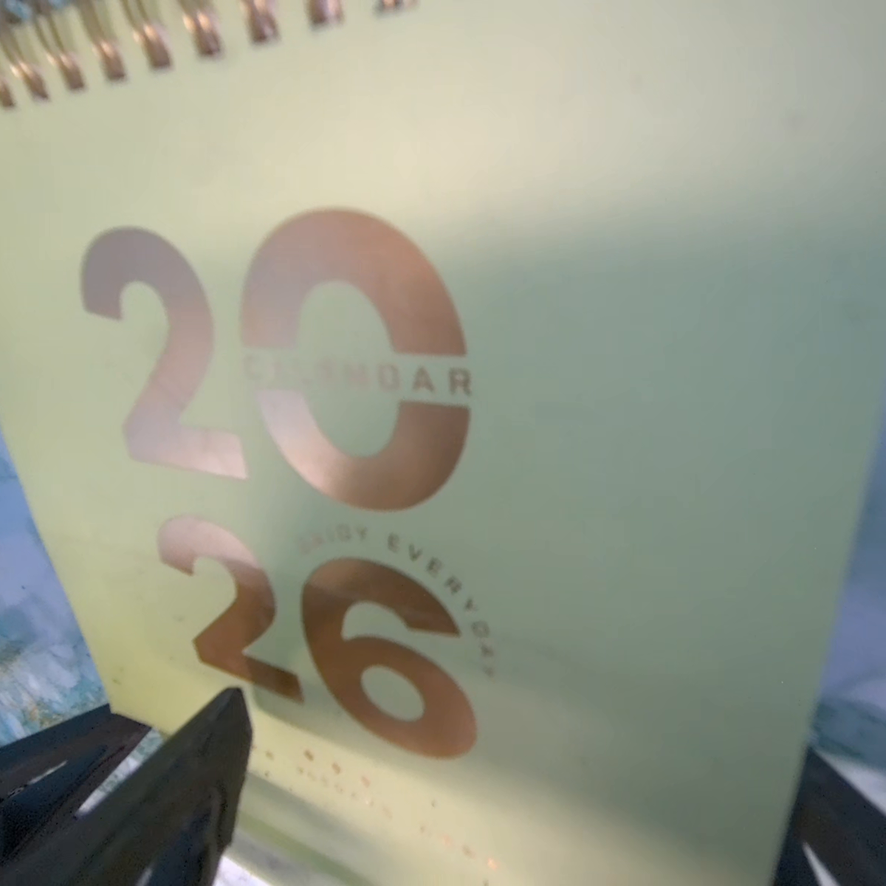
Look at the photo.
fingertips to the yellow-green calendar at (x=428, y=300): Left 5 millimetres, up 74 millimetres and back 2 millimetres
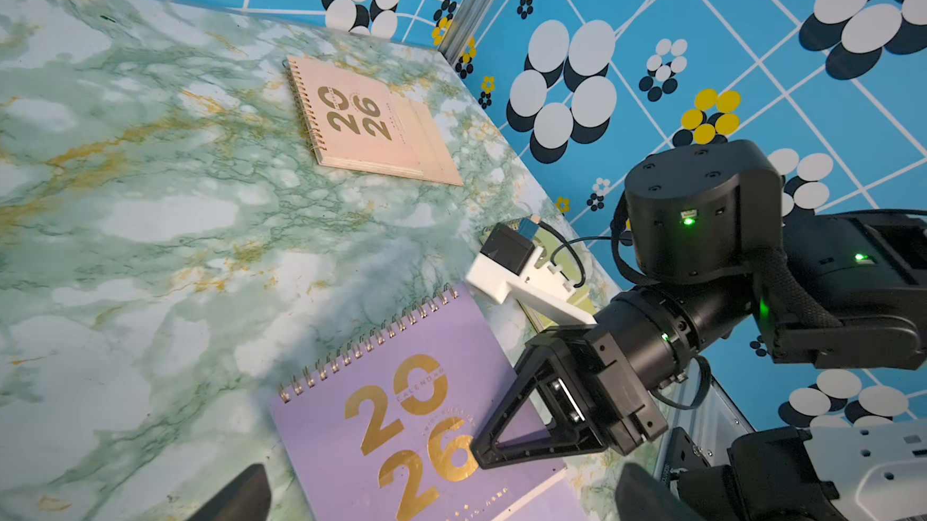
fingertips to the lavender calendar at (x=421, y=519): Left 9 millimetres, down 133 millimetres and forward 70 millimetres
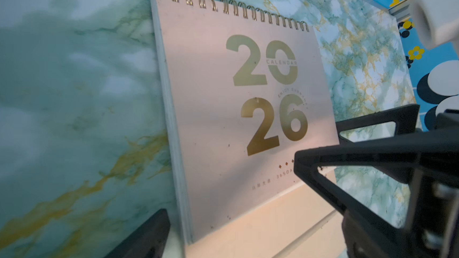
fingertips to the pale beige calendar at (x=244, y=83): Left 5 millimetres, up 50 millimetres and forward 64 millimetres
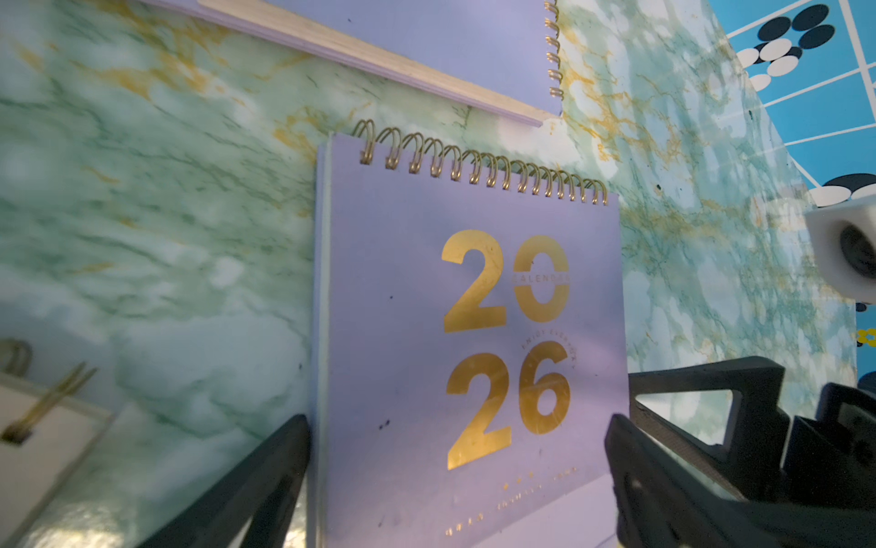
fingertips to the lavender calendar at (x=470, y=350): Right 7 millimetres, up 3 millimetres and forward 29 millimetres
